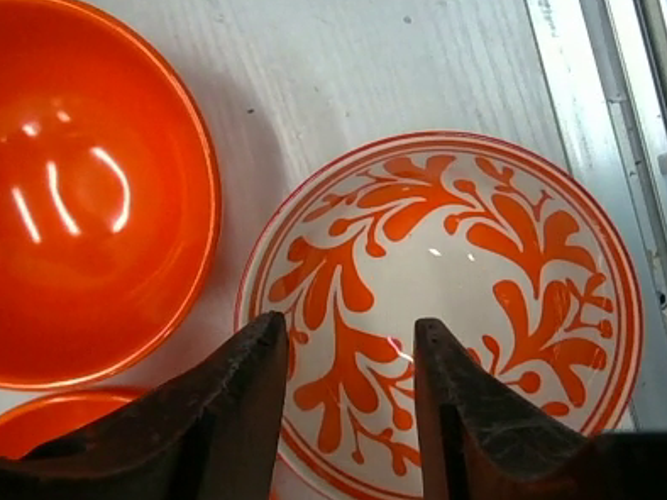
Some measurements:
Operator: Distance of the spot at column 217, row 183 relative to the red-and-white bowl @ column 520, row 270, in centimetres? Answer in a sentence.
Robot: The distance of the red-and-white bowl @ column 520, row 270 from the spot at column 217, row 183 is about 10.4 cm.
Operator: From the camera's point of view, how much farther is the red-and-white bowl @ column 520, row 270 than the spot at column 271, row 234, in centimetres? Answer in a sentence.
Robot: The range offset of the red-and-white bowl @ column 520, row 270 beyond the spot at column 271, row 234 is 3.1 cm.
Operator: Has the spot at column 82, row 166 got more than 10 cm of space between it and the camera? Answer yes or no.
Robot: yes
Operator: How far do you reckon the spot at column 26, row 155 is from the spot at column 337, row 124, in centimetres? Answer in a sentence.
Robot: The spot at column 337, row 124 lies at a distance from the spot at column 26, row 155 of about 10.3 cm.
Operator: does the spot at column 246, row 4 exceed 50 cm in distance from the camera
Answer yes or no.
Robot: no
